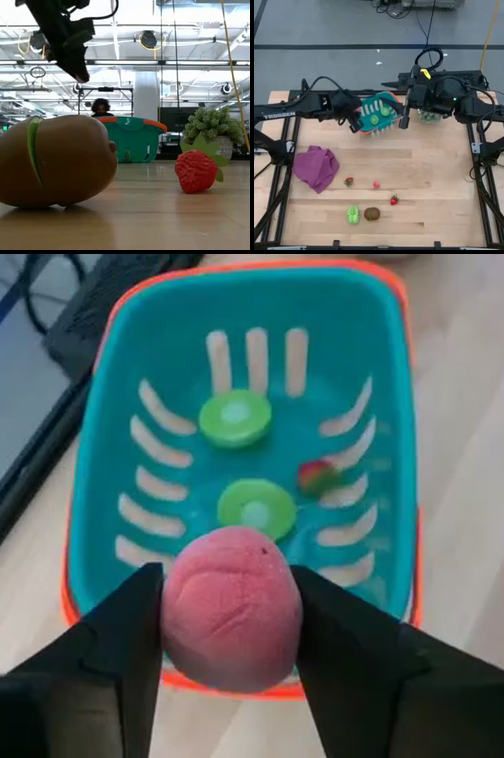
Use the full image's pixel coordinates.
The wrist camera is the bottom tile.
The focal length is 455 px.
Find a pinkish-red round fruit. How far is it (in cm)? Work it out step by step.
Pixel: (231, 609)
Endpoints: (231, 526), (231, 691)
Span in pixels = 691 - 526 = 165 px
Actual span ≈ 3.4 cm
Distance from the camera = focal length × actual span / span in pixels = 455 × 3.4 / 165 = 9.4 cm
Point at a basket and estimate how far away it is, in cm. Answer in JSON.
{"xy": [160, 422], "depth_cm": 31.4}
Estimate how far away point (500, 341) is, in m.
0.32
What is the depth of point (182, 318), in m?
0.28
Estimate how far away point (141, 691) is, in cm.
7.5
